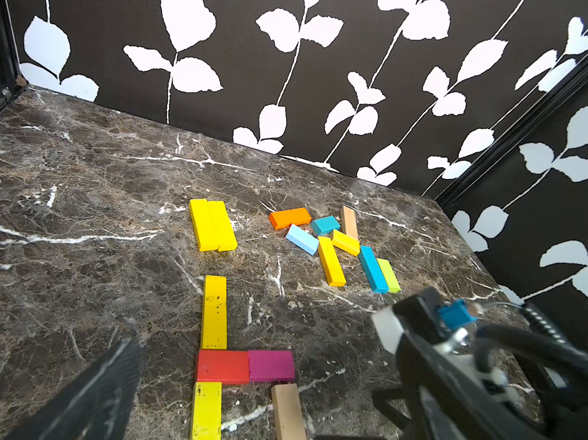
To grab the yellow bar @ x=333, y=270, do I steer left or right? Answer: right
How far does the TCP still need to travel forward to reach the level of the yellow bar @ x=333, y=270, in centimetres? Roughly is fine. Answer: 30
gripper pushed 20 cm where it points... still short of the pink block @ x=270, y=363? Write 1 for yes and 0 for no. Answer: 0
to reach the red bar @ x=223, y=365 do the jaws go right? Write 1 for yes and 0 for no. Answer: 0
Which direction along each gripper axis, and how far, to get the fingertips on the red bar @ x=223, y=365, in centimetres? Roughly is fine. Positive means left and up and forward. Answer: 5, -21, 13
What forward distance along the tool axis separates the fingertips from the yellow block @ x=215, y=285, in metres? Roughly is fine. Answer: 0.21
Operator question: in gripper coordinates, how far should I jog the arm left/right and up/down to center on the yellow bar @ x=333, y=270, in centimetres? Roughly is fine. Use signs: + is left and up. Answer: -12, -23
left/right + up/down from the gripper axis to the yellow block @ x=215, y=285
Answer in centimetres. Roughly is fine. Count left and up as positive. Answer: 7, -18
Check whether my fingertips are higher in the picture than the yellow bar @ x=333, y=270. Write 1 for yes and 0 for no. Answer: 0
